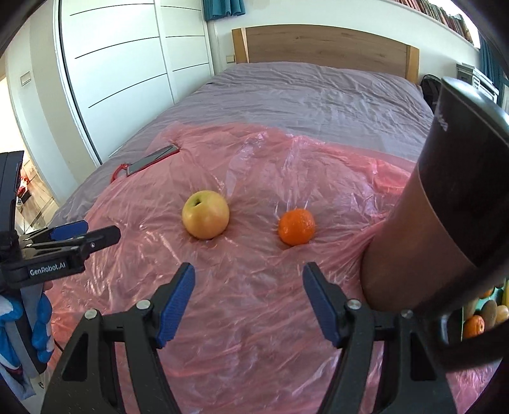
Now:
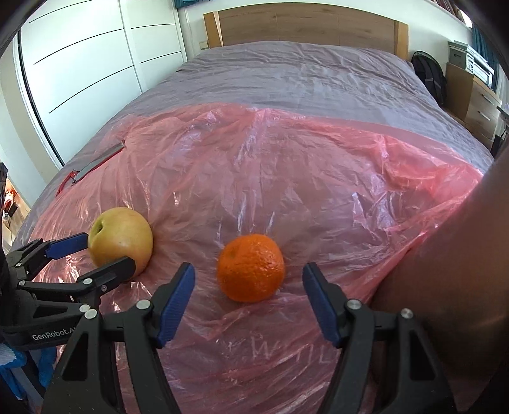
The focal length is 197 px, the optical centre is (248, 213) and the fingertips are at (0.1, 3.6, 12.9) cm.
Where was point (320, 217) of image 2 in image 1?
[332, 204]
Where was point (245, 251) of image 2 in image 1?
[295, 216]
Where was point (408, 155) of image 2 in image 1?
[392, 172]
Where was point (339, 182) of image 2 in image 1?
[344, 187]
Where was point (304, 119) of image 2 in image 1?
[324, 144]
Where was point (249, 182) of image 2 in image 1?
[291, 184]
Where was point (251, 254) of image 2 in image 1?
[299, 216]
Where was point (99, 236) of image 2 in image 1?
[198, 207]
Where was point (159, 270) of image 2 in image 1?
[236, 231]
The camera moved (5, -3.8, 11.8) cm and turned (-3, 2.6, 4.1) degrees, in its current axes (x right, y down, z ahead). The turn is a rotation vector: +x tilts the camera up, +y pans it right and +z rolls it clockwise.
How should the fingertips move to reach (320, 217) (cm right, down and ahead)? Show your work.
Match in image 1: (332, 204)
Lens distortion: too large to triangulate
Estimated depth ≈ 15.0 cm
Right of the camera ≈ 5.8 cm
Down from the camera ≈ 0.3 cm
From the fingertips = (right, down, depth) - fingertips = (5.8, 0.3, 15.0) - (0.1, 3.6, 12.9) = (5.7, -3.3, 2.1) cm
Between the fingers? no
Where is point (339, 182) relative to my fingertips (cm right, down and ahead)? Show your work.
Match in image 1: (344, 187)
Lens distortion: too large to triangulate
Estimated depth ≈ 16.5 cm
Right of the camera ≈ 8.4 cm
Down from the camera ≈ -2.9 cm
From the fingertips = (right, down, depth) - fingertips = (8.4, -2.9, 16.5) - (0.1, 3.6, 12.9) = (8.3, -6.5, 3.6) cm
Between the fingers? no
